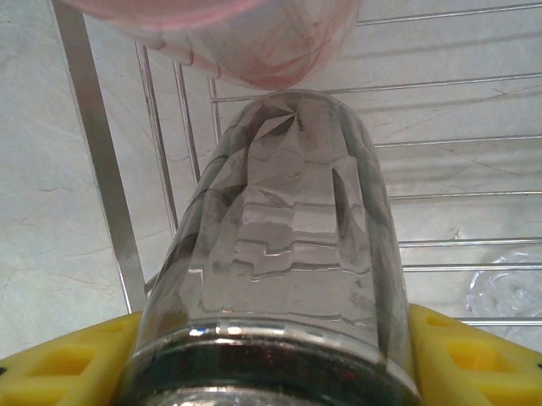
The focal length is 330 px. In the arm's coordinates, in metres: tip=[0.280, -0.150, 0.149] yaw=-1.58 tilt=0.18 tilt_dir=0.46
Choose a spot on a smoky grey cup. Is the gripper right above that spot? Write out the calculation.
Smoky grey cup: at (288, 254)
Where the gripper would land: (283, 199)
Gap right in the picture ≈ 0.005 m
Gap up in the picture ≈ 0.029 m (as if seen from straight overhead; perspective puts the point's pixel below the landing spot)
Picture right, in the arm's axes = (cos(yaw), sin(yaw)) = (cos(-1.58), sin(-1.58)) = (-0.009, -1.000)
Picture up, in the arm's axes = (-sin(yaw), cos(yaw)) = (1.000, -0.009)
Move = gap right * picture right + gap up * picture up = 0.005 * (-0.009, -1.000) + 0.029 * (1.000, -0.009) = (0.029, -0.005) m
New position = tip + move = (0.280, -0.150) + (0.029, -0.005) = (0.309, -0.155) m
Distance to move = sqrt(0.029^2 + (-0.005)^2) = 0.029 m
Lined up (within 0.02 m)? 0.029 >= 0.02, so no
